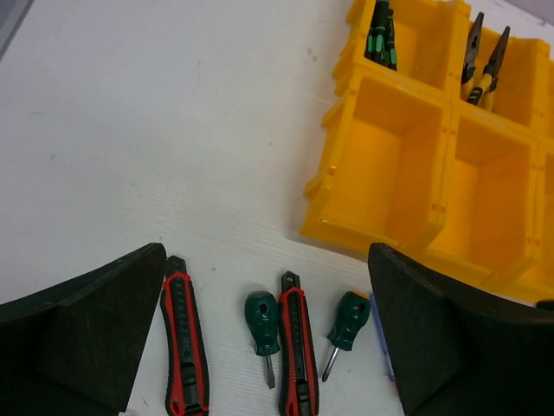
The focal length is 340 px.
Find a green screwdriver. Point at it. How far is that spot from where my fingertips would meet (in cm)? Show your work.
Where the fingertips would meet: at (266, 250), depth ≈ 14.9 cm
Green screwdriver: at (260, 305), depth ≈ 32.0 cm
Ahead = object depth − fingertip depth = 32.0 − 14.9 = 17.1 cm
Right of the fingertips ≈ -1.2 cm
Down from the fingertips ≈ 7.1 cm
Distance = √(ahead² + right² + down²) = √(17.1² + (-1.2)² + 7.1²) = 18.6 cm
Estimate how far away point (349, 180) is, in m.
0.399
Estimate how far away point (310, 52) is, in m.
0.421
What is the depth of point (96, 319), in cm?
9.4
